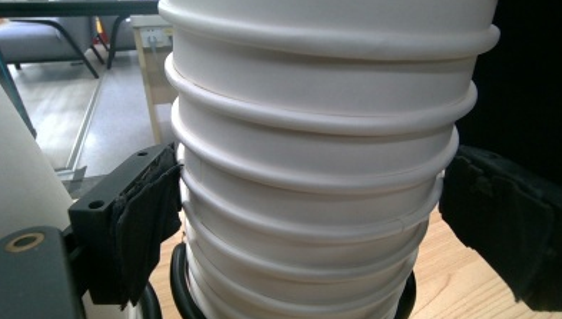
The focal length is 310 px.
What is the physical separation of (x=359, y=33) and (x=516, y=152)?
1237mm

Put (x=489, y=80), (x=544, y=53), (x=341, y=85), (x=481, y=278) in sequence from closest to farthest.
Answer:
(x=341, y=85)
(x=481, y=278)
(x=544, y=53)
(x=489, y=80)

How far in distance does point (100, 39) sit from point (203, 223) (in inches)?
150.97

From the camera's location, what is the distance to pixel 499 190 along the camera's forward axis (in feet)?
0.257

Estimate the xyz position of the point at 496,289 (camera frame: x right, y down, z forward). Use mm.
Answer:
(189, 114, 272)

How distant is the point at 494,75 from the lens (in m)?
1.014

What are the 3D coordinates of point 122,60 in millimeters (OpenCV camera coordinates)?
(-1709, -1063, 3297)

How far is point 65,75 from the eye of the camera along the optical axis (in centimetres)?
284.7

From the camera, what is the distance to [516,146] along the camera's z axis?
3.332 feet

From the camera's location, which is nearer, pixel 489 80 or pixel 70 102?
pixel 489 80

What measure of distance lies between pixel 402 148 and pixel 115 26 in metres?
3.384

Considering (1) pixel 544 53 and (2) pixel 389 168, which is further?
(1) pixel 544 53

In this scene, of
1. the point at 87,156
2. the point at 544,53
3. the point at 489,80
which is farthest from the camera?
the point at 87,156

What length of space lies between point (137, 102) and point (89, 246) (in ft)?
8.334

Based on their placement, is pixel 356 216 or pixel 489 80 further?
pixel 489 80

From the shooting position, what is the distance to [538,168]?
978mm

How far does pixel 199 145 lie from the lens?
2.68 inches

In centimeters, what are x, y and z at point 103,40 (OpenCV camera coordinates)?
(-185.1, -124.0, 318.6)

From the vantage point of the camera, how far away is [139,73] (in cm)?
292.6

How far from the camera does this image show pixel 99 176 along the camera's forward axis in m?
1.515

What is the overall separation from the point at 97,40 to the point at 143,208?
3878 millimetres

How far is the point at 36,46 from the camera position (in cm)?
252.4

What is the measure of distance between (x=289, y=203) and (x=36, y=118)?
102.66 inches
